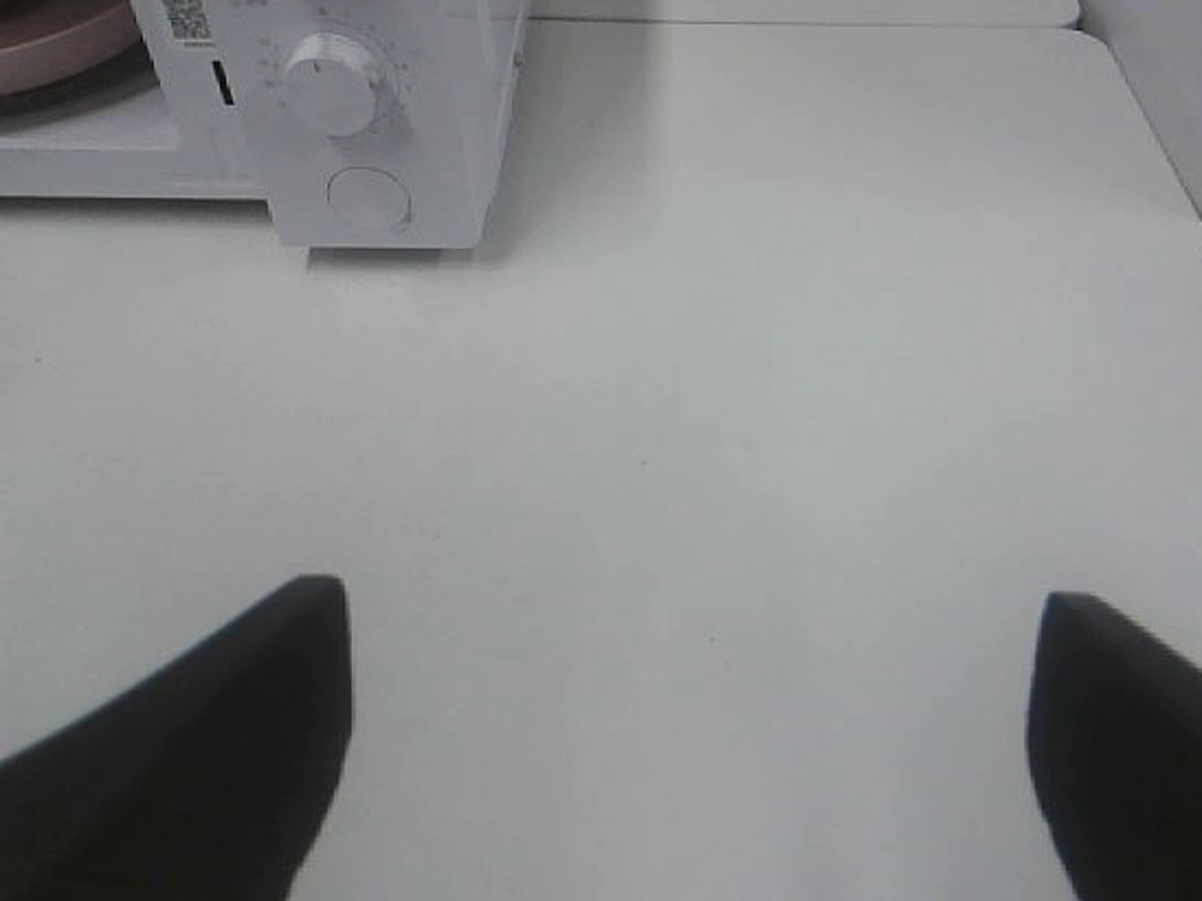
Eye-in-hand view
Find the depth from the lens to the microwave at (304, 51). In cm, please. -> 43.1 centimetres
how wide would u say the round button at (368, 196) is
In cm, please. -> 3.6 centimetres
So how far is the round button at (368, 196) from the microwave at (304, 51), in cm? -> 7.8 centimetres
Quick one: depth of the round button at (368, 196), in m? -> 0.493 metres
